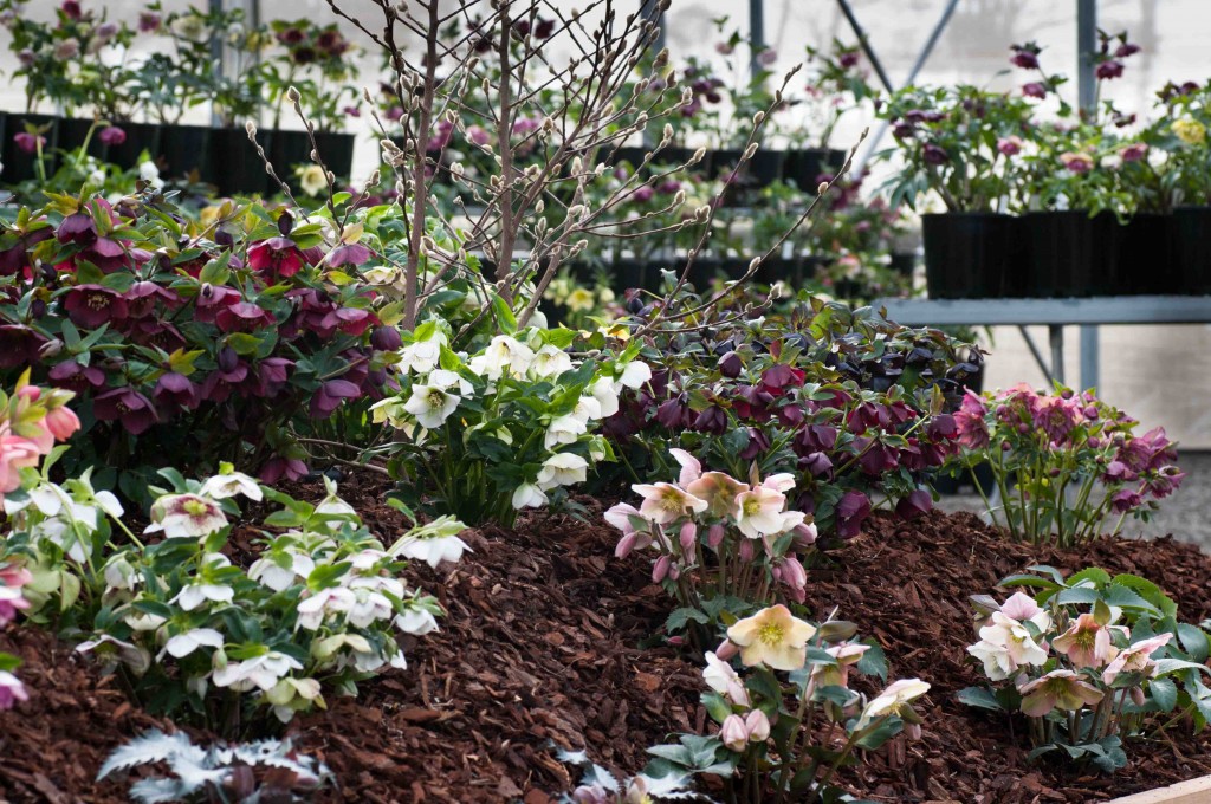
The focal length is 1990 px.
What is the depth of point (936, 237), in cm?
394.5
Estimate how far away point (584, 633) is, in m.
2.05
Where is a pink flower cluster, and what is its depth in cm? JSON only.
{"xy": [717, 532], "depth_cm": 194.7}
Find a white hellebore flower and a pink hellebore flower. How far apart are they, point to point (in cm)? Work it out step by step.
White hellebore flower: at (256, 672), depth ≈ 166.4 cm
Pink hellebore flower: at (772, 639), depth ≈ 182.1 cm
Difference across the image ≈ 44.5 cm
Depth difference = 182.1 − 166.4 = 15.7 cm
Distance = √(difference across the image² + depth difference²) = √(44.5² + 15.7²) = 47.2 cm
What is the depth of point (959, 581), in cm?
238.6
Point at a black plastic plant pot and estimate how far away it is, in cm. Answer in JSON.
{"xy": [970, 254], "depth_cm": 391.0}
